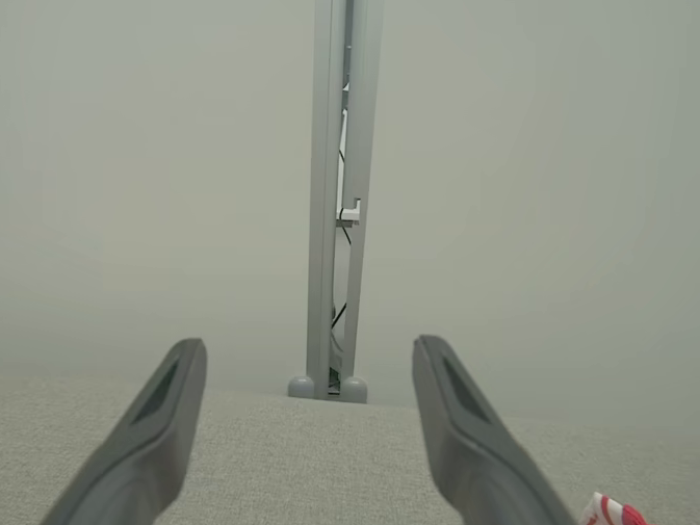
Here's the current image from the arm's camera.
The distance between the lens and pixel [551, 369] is 710 mm.
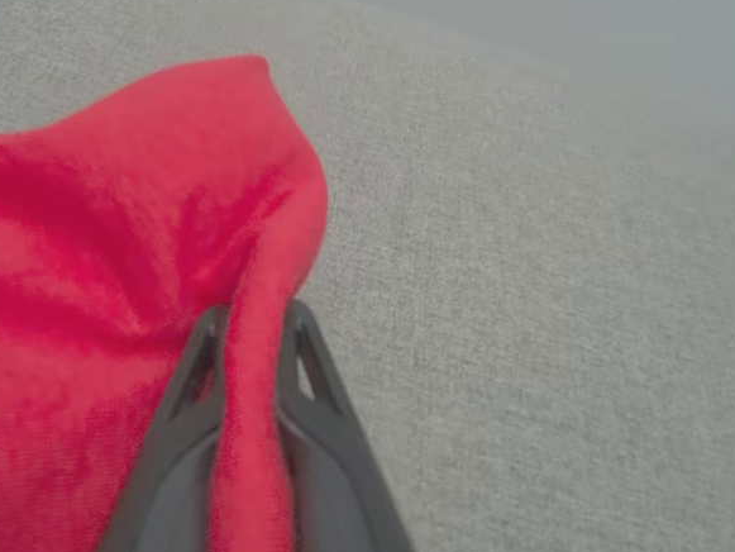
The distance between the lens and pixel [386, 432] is 156 mm.
